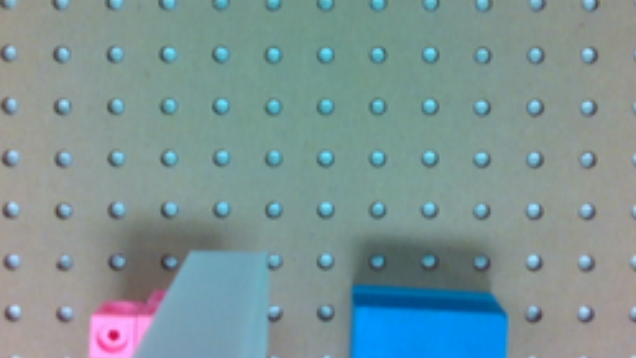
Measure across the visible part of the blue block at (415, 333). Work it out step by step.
True size ≈ 6.7 cm
Opposite edges: (353, 333), (507, 333)
Apparent size = 507 − 353 = 154 px
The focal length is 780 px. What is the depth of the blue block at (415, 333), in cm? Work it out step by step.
Depth = focal length × true size / apparent size = 780 × 6.7 / 154 = 33.9 cm
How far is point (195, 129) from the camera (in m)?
0.371
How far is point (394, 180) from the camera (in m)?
0.372
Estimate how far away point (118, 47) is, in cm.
37.1
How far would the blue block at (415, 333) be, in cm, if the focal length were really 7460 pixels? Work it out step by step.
Depth = focal length × true size / apparent size = 7460 × 6.7 / 154 = 324.6 cm
